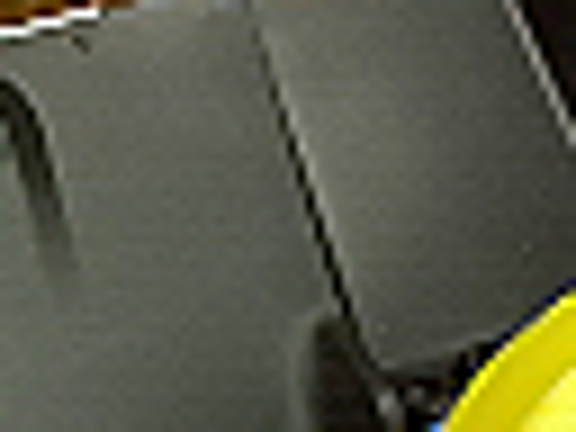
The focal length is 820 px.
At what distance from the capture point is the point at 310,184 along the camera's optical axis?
483 millimetres

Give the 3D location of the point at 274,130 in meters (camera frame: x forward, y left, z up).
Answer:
(0.445, 0.008, 0.046)

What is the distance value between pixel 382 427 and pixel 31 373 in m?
0.176

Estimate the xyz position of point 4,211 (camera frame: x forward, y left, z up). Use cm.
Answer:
(41.1, 14.5, 0.2)

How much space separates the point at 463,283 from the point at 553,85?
14.3 cm

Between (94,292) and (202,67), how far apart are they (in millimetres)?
136

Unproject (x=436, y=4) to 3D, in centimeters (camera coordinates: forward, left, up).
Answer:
(53.3, -9.4, 13.4)

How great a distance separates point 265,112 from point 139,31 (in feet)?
0.268

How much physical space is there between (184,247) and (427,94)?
0.624 ft

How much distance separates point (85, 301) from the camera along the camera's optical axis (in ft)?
1.337

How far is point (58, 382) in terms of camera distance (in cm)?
39.6

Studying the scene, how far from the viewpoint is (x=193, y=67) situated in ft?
1.469

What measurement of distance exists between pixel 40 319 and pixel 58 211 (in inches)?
2.21

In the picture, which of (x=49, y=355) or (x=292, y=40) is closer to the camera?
(x=49, y=355)

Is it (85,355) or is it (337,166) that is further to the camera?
(337,166)

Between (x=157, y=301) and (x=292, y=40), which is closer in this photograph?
(x=157, y=301)

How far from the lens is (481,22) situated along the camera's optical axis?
1.748 ft

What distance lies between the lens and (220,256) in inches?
16.62

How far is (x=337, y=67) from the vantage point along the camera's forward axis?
510 millimetres

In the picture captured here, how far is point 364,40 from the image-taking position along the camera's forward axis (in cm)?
51.8

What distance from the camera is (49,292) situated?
1.332 feet
